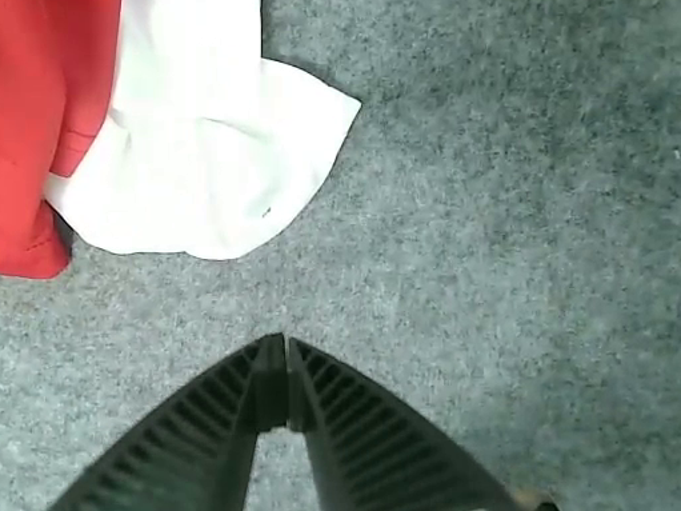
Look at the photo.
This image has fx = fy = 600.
[INFO] the loose white shirt seen at (211, 154) camera range (cm): 20.0
[INFO] deeper of point (13, 148) and point (267, 412): point (13, 148)
[INFO] deeper of point (395, 214) and point (36, 67): point (395, 214)
[INFO] proximity winner point (177, 407) vs point (332, 54): point (177, 407)
